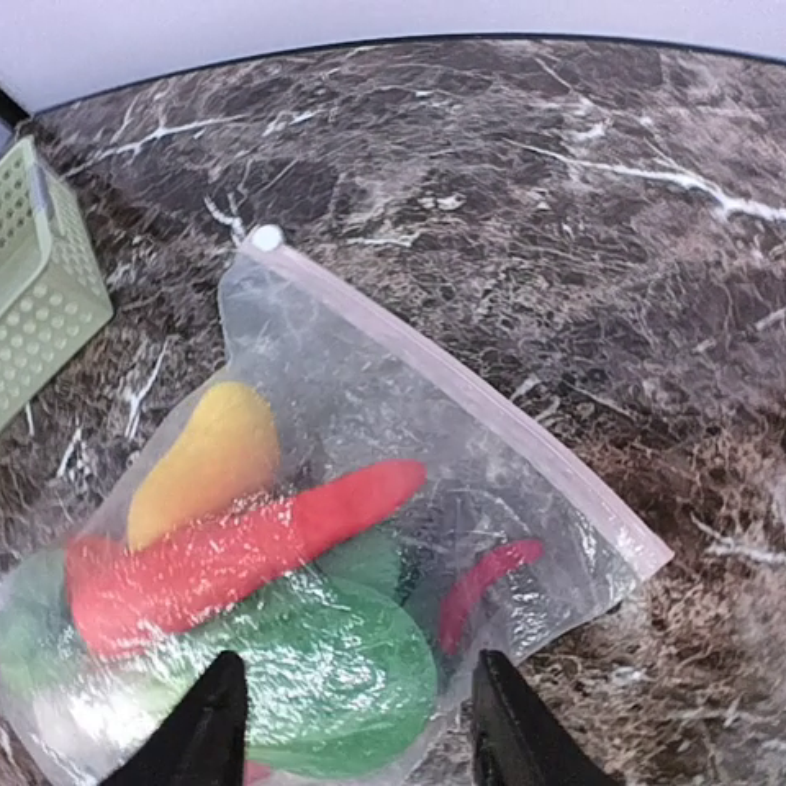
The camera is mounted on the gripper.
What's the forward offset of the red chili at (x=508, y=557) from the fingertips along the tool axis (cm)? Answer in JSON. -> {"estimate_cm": 13.0}
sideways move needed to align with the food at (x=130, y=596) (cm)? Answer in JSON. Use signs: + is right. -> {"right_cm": -10.2}
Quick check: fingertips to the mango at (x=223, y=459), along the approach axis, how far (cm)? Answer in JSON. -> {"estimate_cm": 16.2}
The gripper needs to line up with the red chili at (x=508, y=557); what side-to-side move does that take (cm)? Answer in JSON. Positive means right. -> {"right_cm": 6.9}
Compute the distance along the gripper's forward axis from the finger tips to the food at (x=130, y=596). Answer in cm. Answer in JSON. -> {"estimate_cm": 10.1}
